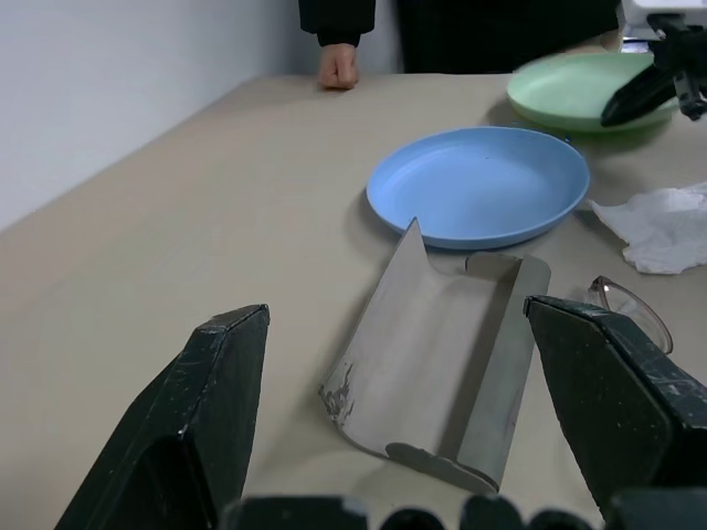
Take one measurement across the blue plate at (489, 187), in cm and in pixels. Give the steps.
Actual span ≈ 18.2 cm
Edge pixels: (367, 196), (589, 180)
Span in the image = √((589 − 367)² + (196 − 180)²) = 223 px
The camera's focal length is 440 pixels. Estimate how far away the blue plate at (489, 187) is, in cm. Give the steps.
Distance from the camera = focal length × actual span ÷ span in the image = 440 × 18.2 ÷ 223 = 35.9 cm
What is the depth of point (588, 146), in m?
0.42
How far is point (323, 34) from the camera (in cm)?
74.3
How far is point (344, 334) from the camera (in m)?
0.30
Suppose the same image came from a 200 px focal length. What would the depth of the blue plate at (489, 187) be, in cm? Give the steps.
Distance from the camera = focal length × actual span ÷ span in the image = 200 × 18.2 ÷ 223 = 16.3 cm
